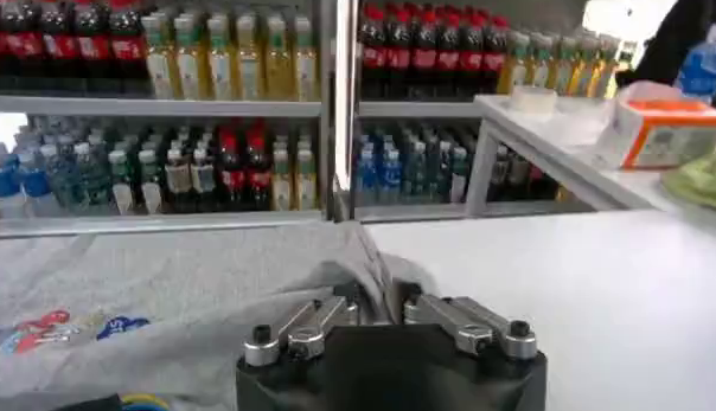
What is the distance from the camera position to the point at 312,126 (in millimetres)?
1274

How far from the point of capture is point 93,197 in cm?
108.3

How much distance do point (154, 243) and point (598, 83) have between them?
1.29m

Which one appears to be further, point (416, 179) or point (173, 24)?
point (416, 179)

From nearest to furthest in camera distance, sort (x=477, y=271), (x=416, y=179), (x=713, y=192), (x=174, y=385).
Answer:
(x=174, y=385) → (x=477, y=271) → (x=713, y=192) → (x=416, y=179)

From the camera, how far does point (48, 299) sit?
28.8 centimetres

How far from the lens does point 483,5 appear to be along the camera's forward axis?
4.350 ft

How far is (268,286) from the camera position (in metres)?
0.31

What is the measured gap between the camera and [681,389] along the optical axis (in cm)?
24.9

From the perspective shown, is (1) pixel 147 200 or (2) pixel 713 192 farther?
(1) pixel 147 200

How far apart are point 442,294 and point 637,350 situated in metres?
0.14

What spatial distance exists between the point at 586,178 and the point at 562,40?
2.354ft

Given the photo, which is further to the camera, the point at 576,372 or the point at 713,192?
the point at 713,192

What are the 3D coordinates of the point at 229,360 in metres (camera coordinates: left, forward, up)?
(0.076, 0.232, -0.092)

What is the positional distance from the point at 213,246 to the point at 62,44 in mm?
894

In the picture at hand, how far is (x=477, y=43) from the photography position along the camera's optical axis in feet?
3.54

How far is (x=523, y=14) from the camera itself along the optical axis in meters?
1.38

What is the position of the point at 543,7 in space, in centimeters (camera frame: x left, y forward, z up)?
(-66.4, 137.9, 70.6)

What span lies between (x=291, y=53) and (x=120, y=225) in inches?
25.57

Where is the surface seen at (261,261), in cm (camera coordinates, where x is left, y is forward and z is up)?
(8.3, 34.1, -4.8)

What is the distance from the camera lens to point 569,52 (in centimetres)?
112.7

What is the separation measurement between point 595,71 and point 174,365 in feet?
4.38

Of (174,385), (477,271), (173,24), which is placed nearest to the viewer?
(174,385)
